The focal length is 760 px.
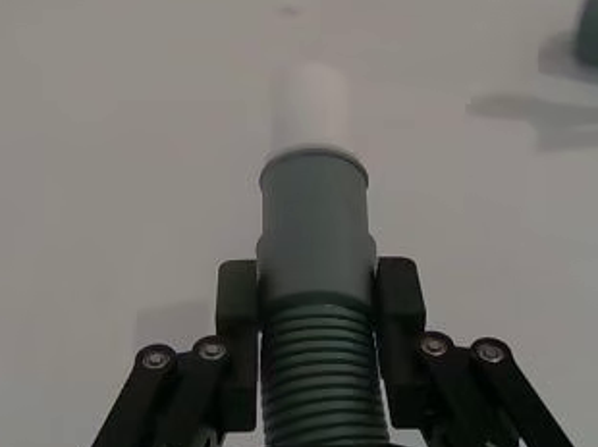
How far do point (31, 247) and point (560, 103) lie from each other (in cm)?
19.6

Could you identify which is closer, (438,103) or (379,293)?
(379,293)

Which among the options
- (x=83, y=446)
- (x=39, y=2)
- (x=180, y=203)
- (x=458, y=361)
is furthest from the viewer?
(x=39, y=2)

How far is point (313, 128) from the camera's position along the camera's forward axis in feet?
0.608

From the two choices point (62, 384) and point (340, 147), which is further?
point (62, 384)

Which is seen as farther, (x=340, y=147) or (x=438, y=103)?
(x=438, y=103)

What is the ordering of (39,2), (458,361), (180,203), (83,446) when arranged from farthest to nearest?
1. (39,2)
2. (180,203)
3. (83,446)
4. (458,361)

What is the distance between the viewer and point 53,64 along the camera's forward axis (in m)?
0.321

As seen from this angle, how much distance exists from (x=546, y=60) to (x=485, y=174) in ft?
0.201

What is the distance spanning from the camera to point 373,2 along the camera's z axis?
1.063ft

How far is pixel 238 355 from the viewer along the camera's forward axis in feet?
0.510

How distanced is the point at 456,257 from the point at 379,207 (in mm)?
32

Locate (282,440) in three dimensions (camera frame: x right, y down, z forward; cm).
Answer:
(-0.3, 4.4, 15.4)

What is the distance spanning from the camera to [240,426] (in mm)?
156

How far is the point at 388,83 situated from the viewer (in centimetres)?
29.4

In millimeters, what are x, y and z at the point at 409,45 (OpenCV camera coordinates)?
(45, -72, 306)

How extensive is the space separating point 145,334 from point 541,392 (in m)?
0.119

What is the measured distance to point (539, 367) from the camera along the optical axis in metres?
0.221

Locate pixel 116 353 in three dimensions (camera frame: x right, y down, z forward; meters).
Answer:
(-0.056, 0.040, 0.236)

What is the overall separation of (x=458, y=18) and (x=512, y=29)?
23 millimetres

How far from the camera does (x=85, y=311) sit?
0.807ft

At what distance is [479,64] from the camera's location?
294mm

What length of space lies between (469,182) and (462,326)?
56mm
